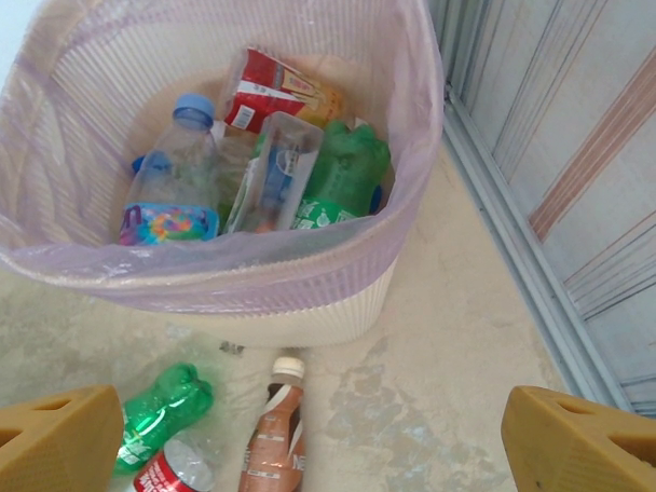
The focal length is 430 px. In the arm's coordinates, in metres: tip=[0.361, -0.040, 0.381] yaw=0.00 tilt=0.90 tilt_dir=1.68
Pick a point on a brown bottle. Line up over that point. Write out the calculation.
Brown bottle: pixel (275, 451)
Where the gripper would land: (361, 437)
Gap right in the image ≈ -0.076 m
Gap up in the image ≈ -0.014 m
Image right, in the arm's axes = (cos(yaw), sin(yaw)) = (cos(0.00), sin(0.00)) = (1.000, 0.000)
Image up, in the arm's axes = (-sin(yaw), cos(yaw)) = (0.000, 1.000)
Move = gap right * image right + gap up * image up = -0.076 * (1.000, 0.000) + (-0.014) * (0.000, 1.000) = (-0.076, -0.014) m
New position = tip + move = (0.361, -0.040) + (-0.076, -0.014) = (0.285, -0.054) m
Distance to move = sqrt((-0.076)^2 + (-0.014)^2) = 0.077 m
Already lined up (within 0.02 m)? 0.077 >= 0.02, so no
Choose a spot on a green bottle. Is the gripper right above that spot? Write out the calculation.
Green bottle: pixel (179, 397)
Where the gripper would land: (361, 437)
Gap right in the image ≈ -0.175 m
Gap up in the image ≈ 0.033 m
Image right, in the arm's axes = (cos(yaw), sin(yaw)) = (cos(0.00), sin(0.00)) = (1.000, 0.000)
Image up, in the arm's axes = (-sin(yaw), cos(yaw)) = (0.000, 1.000)
Move = gap right * image right + gap up * image up = -0.175 * (1.000, 0.000) + 0.033 * (0.000, 1.000) = (-0.175, 0.033) m
New position = tip + move = (0.361, -0.040) + (-0.175, 0.033) = (0.186, -0.007) m
Distance to move = sqrt((-0.175)^2 + 0.033^2) = 0.178 m
Lined up (within 0.02 m)? 0.178 >= 0.02, so no
